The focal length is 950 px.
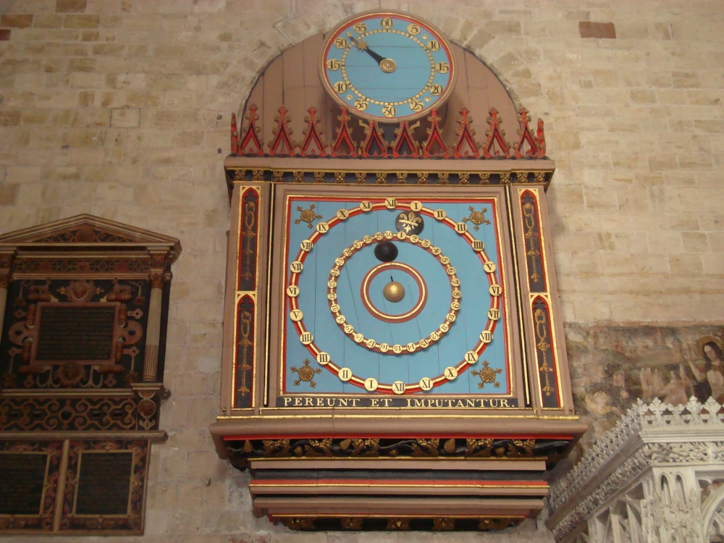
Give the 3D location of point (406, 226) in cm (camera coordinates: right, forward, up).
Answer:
(33, 707, 33)

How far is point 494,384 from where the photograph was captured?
21.5ft

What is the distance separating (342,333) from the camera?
667 cm

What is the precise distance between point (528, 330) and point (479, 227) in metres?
0.91

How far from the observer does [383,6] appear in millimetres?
8781

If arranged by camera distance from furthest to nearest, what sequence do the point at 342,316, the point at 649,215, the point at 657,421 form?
the point at 649,215, the point at 342,316, the point at 657,421

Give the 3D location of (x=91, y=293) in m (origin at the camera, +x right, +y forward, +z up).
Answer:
(-2.07, 7.29, -0.17)

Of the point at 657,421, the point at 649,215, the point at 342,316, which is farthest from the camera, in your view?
the point at 649,215

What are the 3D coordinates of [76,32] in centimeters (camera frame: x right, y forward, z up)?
(-256, 854, 215)

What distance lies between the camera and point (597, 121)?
8.38m

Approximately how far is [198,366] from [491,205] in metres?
2.53

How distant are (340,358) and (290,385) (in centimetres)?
40

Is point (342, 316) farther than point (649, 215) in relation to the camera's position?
No

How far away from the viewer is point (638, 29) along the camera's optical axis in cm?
883

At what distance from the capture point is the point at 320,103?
8.05m

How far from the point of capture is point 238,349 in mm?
6516

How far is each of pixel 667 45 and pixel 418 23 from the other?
8.04 feet

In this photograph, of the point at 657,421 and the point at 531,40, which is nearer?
the point at 657,421

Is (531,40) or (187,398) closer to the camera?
(187,398)

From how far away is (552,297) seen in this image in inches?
268

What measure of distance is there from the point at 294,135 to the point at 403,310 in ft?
6.45

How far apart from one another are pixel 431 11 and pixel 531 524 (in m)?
4.69

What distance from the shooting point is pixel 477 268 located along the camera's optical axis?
699cm
